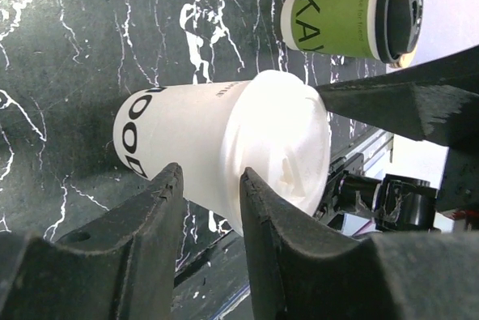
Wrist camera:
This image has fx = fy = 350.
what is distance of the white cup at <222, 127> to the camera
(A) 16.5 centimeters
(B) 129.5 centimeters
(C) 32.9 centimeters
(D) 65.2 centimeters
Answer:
(A)
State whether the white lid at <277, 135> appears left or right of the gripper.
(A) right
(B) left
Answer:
(A)
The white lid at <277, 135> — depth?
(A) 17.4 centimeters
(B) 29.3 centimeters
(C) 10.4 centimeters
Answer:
(A)
